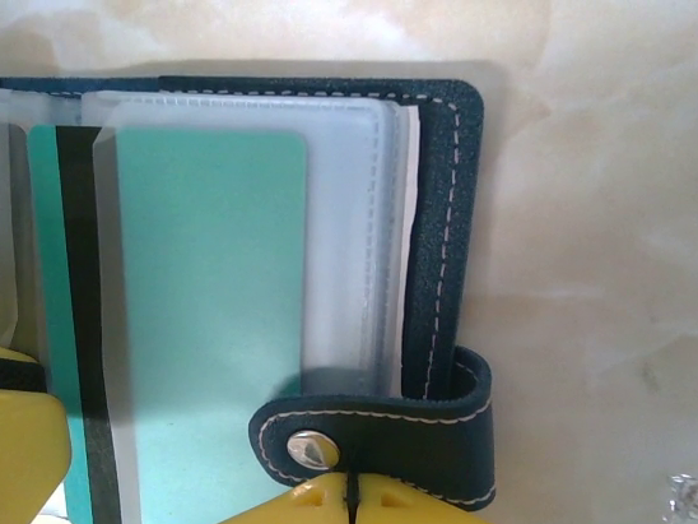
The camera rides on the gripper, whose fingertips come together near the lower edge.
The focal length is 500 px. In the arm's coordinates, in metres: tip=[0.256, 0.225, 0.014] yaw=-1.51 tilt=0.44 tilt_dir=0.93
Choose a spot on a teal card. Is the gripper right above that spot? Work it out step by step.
Teal card: at (205, 318)
Where the gripper would land: (365, 485)
Offset right in the picture: about -0.027 m
Offset up in the picture: about 0.034 m
Picture right, in the arm's axes = (cos(yaw), sin(yaw)) = (cos(-1.51), sin(-1.51)) = (0.061, -0.998)
Picture up, in the arm's axes = (-sin(yaw), cos(yaw)) = (0.998, 0.061)
Move = offset right * picture right + offset up * picture up = -0.027 * (0.061, -0.998) + 0.034 * (0.998, 0.061) = (0.032, 0.029) m
Goal = tip + move = (0.256, 0.225) + (0.032, 0.029) = (0.288, 0.254) m
Distance to move = sqrt(0.032^2 + 0.029^2) = 0.043 m
Lined up (within 0.02 m)? 0.043 >= 0.02, so no
